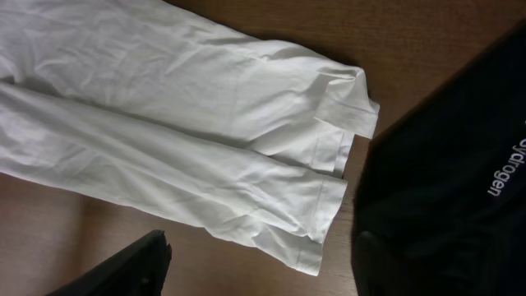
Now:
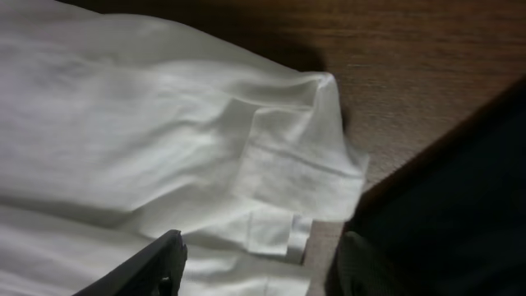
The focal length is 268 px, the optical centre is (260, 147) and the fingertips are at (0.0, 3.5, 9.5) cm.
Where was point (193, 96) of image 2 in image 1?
[297, 78]
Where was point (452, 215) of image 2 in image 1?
[426, 147]
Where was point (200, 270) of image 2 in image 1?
[284, 174]
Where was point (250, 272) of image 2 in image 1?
[313, 177]
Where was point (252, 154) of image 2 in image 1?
[325, 100]
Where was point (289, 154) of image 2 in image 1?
[342, 103]
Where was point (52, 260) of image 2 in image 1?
[202, 163]
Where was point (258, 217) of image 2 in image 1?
[320, 146]
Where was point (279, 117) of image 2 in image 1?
[338, 85]
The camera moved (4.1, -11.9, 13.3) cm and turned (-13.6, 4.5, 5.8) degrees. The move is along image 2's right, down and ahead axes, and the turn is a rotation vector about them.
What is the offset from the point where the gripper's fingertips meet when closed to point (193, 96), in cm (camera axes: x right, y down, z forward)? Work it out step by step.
Same point in image 1: (297, 78)
Lens distortion: small
Corrected for the turn = (297, 78) rotated by (13.6, -4.5, -5.8) degrees = (267, 2)
Disparity in y = 2 - 96 = -94 px
Pixels from centre = 2 - 147 = -145 px
Depth = (focal length * move down - pixels from centre * move ahead) / disparity = (268 * (-11.9) - (-145) * 13.3) / (-94) = (-3189.2 - (-1928.5)) / (-94) = -1260.7 / (-94) = 13.4 cm
Right of the camera = (x - centre x) * depth / focal length = (193 - 260) * 13.4 / 268 = -3.4 cm
Down from the camera = (y - centre y) * depth / focal length = (96 - 147) * 13.4 / 268 = -2.5 cm
From the fingertips = (right, down, depth) - fingertips = (-3.4, -2.5, 13.4) - (0.0, 3.5, 9.5) = (-3.4, -6.0, 3.9) cm
Between the fingers? no
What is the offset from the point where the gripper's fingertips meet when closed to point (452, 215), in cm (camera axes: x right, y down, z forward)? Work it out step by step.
Same point in image 1: (426, 147)
Lens distortion: small
Corrected for the turn = (426, 147) rotated by (13.6, -4.5, -5.8) degrees = (399, 68)
Disparity in y = 68 - 215 = -147 px
Pixels from centre = 68 - 147 = -79 px
Depth = (focal length * move down - pixels from centre * move ahead) / disparity = (268 * (-11.9) - (-79) * 13.3) / (-147) = (-3189.2 - (-1050.7)) / (-147) = -2138.5 / (-147) = 14.5 cm
Right of the camera ≈ 10.5 cm
Down from the camera ≈ 3.8 cm
From the fingertips = (right, down, depth) - fingertips = (10.5, 3.8, 14.5) - (0.0, 3.5, 9.5) = (10.5, 0.3, 5.0) cm
Between the fingers? no
